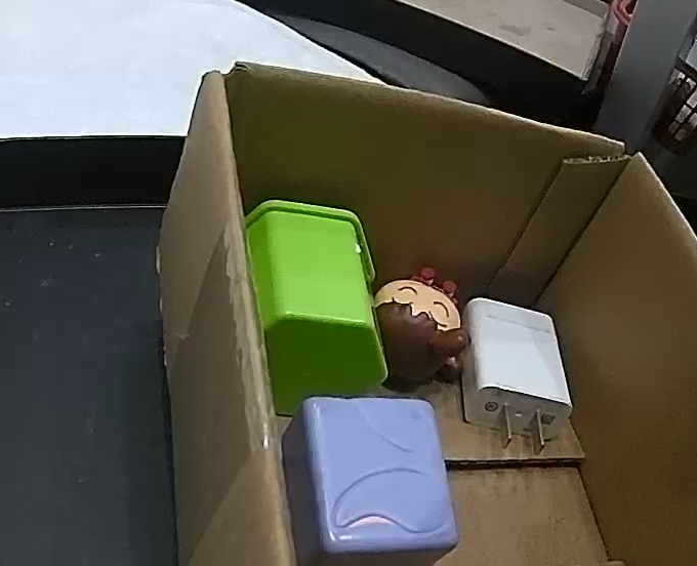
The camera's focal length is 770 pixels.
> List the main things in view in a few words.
cardboard box, green container, purple block, toy figurine, white charger
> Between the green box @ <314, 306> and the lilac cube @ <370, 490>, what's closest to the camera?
the lilac cube
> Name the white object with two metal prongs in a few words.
a plug-in power adapter
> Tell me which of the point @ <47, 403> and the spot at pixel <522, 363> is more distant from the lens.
the spot at pixel <522, 363>
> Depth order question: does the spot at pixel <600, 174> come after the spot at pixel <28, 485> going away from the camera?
yes
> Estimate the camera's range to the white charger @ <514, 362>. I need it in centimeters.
27 centimeters
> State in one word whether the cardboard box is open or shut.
open
